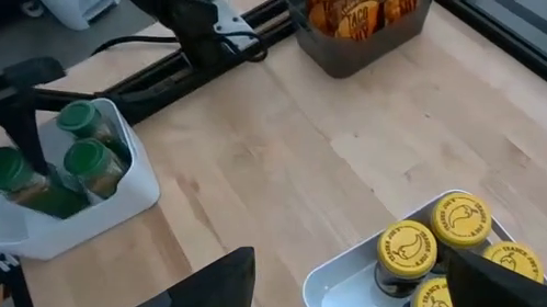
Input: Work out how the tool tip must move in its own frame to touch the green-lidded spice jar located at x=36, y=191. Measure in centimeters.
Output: 30.4 cm left, 6.4 cm down and 25.0 cm forward
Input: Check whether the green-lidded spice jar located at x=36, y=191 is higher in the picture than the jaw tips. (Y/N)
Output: Y
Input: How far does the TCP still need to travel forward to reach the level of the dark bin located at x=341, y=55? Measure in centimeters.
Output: about 43.9 cm
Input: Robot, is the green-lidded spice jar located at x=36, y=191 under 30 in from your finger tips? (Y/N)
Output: Y
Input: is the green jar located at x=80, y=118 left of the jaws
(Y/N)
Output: Y
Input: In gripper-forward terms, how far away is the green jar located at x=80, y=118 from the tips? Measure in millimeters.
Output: about 309 mm
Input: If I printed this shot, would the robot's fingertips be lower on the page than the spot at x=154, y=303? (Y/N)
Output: N
